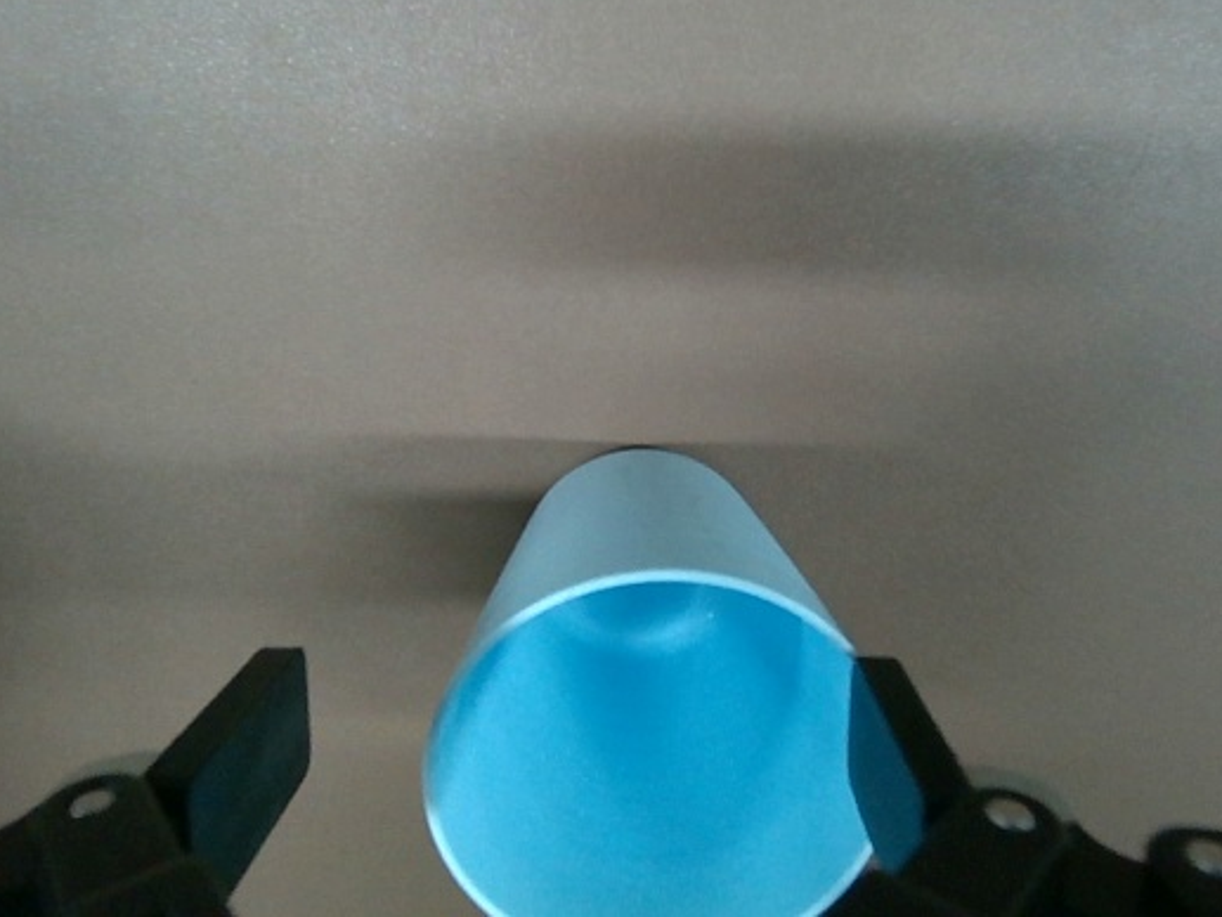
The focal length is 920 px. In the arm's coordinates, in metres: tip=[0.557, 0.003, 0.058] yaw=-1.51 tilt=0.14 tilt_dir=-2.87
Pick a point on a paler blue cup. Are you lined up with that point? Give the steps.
Paler blue cup: at (637, 757)
Spot straight below the gripper: (586, 555)
Gap right in the image ≈ 0.011 m
Gap up in the image ≈ -0.031 m
Image right, in the arm's axes = (cos(yaw), sin(yaw)) = (cos(-1.51), sin(-1.51)) = (0.061, -0.998)
Image up, in the arm's axes = (-sin(yaw), cos(yaw)) = (0.998, 0.061)
Move = gap right · image right + gap up · image up = 0.011 · (0.061, -0.998) + (-0.031) · (0.998, 0.061) = (-0.030, -0.013) m
New position = tip + move = (0.557, 0.003) + (-0.030, -0.013) = (0.527, -0.010) m
Distance to move = √((-0.030)² + (-0.013)²) = 0.033 m
Lined up (within 0.02 m)? 0.033 ≥ 0.02, so no
